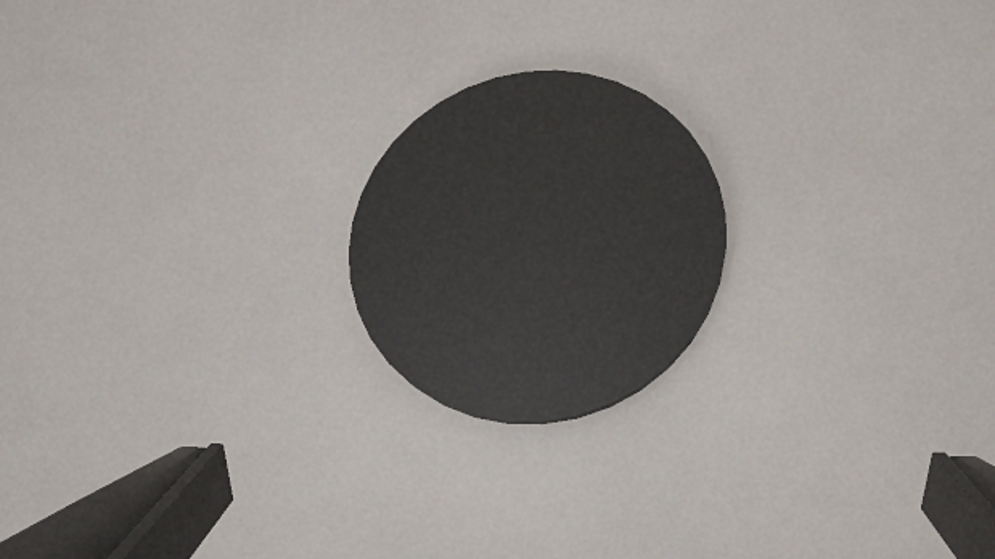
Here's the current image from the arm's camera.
To line the gripper up with the spot at pixel (544, 530), it should move 8 mm left and 62 mm down.
Measured from the fingertips, the coaster at (537, 246) is 121 mm away.
To center on the spot at pixel (106, 405), the arm must translate left.
Along where the gripper points, the separation between its tips and the spot at pixel (544, 530) is 76 mm.
Measured along the approach axis, the fingertips are short of the spot at pixel (106, 405) by 108 mm.
